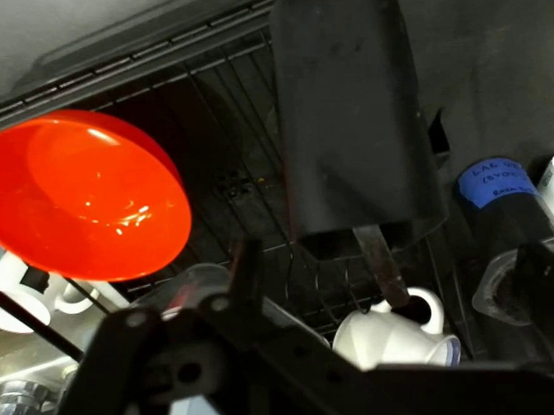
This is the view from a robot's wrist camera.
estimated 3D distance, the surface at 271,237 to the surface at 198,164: 9 cm
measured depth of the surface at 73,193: 35 cm
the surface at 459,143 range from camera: 39 cm
